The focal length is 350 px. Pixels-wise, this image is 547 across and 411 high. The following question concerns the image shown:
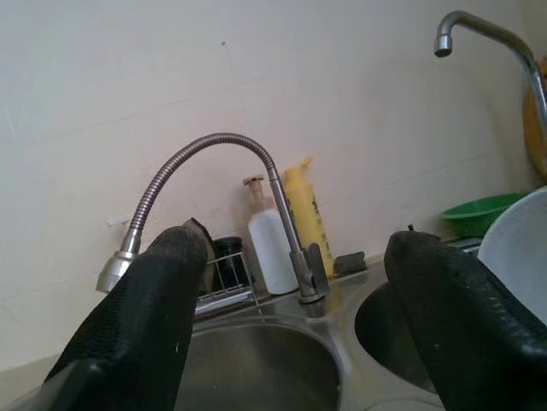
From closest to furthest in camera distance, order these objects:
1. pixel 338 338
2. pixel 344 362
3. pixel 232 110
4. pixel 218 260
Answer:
pixel 344 362 < pixel 338 338 < pixel 218 260 < pixel 232 110

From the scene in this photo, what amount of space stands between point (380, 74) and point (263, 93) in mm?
220

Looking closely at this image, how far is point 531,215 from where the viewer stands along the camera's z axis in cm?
23.9

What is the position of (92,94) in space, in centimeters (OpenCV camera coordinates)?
(-31.7, -19.4, 60.9)

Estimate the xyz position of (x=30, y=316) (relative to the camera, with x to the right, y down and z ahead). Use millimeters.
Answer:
(-415, 189, 594)

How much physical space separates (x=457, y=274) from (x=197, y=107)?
607mm

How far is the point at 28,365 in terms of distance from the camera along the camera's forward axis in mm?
583

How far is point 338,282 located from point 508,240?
12.76 inches

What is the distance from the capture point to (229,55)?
0.625m

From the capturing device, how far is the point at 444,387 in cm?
7.3

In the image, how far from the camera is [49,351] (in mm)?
596

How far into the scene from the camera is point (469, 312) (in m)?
0.064

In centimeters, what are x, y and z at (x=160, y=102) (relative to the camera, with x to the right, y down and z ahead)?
(-20.1, -18.2, 61.6)

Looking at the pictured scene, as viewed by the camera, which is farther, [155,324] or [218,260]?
[218,260]

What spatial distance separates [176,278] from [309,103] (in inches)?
23.41

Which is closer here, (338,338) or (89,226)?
(338,338)

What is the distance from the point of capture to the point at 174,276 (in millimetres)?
75

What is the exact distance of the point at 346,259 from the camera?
1.959 ft

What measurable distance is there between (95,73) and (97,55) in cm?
3.2

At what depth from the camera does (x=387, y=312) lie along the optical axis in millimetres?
451

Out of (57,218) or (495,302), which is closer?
(495,302)

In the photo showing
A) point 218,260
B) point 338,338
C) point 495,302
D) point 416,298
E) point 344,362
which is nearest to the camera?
point 495,302

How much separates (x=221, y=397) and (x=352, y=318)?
0.222m
